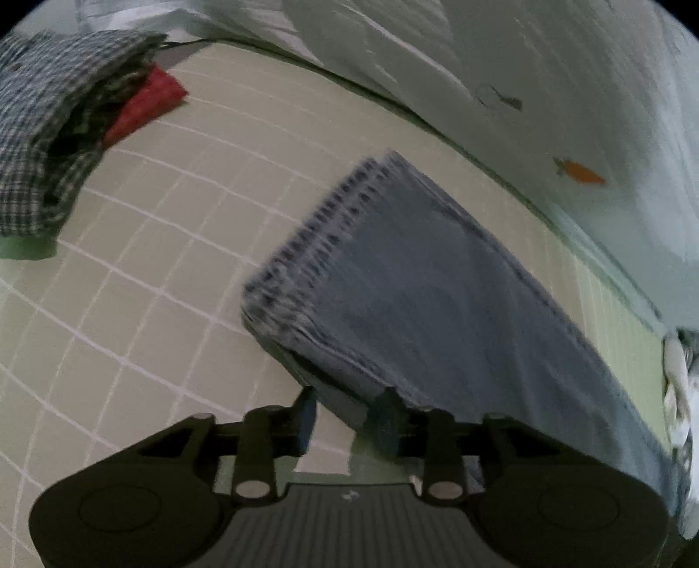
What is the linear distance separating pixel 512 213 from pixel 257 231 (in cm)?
30.7

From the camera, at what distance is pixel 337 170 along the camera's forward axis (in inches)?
10.34

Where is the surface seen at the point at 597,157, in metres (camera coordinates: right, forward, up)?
(0.281, 0.257, 0.181)

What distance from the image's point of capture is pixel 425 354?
21.7 cm

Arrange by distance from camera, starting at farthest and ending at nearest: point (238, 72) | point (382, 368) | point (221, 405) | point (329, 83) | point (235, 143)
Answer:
point (329, 83)
point (238, 72)
point (235, 143)
point (382, 368)
point (221, 405)

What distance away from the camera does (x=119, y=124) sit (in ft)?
0.606

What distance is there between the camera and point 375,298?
0.710 feet

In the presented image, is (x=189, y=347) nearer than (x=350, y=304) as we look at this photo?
Yes

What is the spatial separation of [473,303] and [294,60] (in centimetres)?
36.4

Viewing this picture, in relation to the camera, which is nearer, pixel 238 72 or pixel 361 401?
pixel 361 401

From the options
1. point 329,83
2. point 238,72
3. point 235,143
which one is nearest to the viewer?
point 235,143

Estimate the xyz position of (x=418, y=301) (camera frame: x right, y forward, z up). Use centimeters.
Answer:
(4.9, 23.2, 1.1)

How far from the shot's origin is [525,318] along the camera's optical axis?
0.916ft

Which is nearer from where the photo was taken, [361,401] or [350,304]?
[361,401]

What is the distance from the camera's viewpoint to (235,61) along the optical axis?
279 millimetres

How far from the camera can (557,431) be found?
0.247 metres

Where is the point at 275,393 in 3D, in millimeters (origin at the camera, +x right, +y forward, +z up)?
(-42, 178, -44)

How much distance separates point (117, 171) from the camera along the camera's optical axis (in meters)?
0.183

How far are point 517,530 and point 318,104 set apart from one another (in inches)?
14.50

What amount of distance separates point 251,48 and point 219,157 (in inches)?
9.23

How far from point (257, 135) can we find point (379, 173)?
11.2 cm

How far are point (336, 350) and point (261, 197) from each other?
0.420ft

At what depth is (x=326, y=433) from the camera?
179mm
